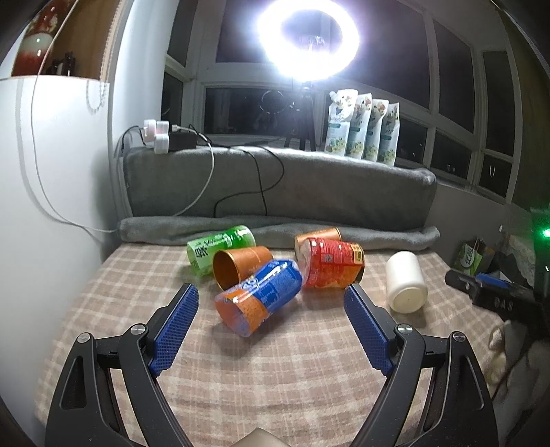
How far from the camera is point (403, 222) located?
50.9cm

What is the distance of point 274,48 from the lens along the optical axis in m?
0.38

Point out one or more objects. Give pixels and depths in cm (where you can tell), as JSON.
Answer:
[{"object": "ring light", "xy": [308, 37]}, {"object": "white wall", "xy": [68, 166]}, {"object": "blue-and-orange cup", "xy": [259, 296], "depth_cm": 24.7}, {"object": "green cup", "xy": [222, 239], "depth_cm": 35.7}, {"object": "rolled grey blanket", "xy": [378, 237], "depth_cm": 45.2}, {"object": "red cup", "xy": [331, 263], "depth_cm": 30.6}]

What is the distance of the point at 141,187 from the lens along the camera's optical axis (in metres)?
0.43

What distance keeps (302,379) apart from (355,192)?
16.05 inches

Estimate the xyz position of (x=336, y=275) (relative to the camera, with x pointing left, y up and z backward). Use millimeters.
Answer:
(-101, -72, -309)

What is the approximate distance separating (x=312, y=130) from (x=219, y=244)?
36.8 cm

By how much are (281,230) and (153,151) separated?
335mm

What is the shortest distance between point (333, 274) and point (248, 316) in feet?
0.49

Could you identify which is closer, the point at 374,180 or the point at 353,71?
the point at 374,180

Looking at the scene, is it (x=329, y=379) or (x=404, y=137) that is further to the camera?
(x=404, y=137)

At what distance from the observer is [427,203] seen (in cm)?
48.8

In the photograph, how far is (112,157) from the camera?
0.39 meters

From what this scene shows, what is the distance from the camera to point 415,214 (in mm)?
501

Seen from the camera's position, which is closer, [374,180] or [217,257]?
[217,257]

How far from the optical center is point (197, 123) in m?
1.02

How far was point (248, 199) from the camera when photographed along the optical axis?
0.46 meters

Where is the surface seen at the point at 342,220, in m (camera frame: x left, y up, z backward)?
(-0.174, 0.020, -0.495)
